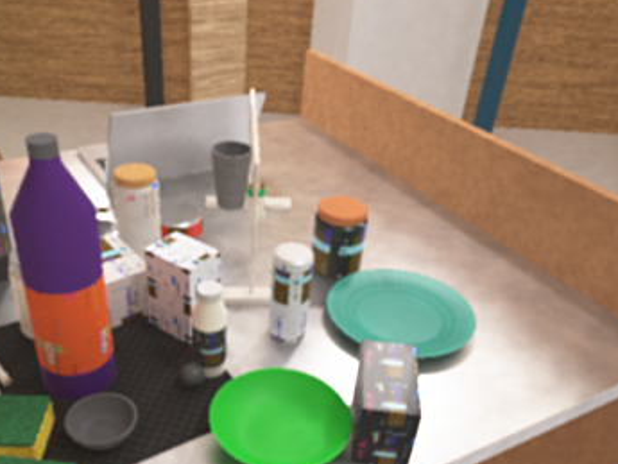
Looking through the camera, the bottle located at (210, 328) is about 74.7 centimeters away.
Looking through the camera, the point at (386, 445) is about 66.9 centimeters away.
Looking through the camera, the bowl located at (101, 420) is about 69.9 centimeters away.
